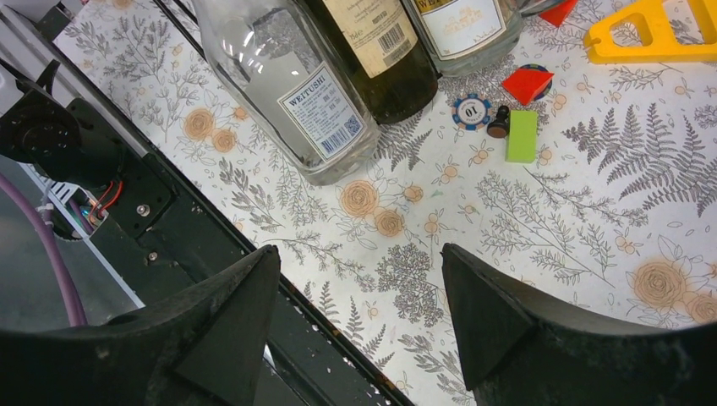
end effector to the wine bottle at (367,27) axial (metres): 0.218
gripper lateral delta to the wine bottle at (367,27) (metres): 0.005 to the right
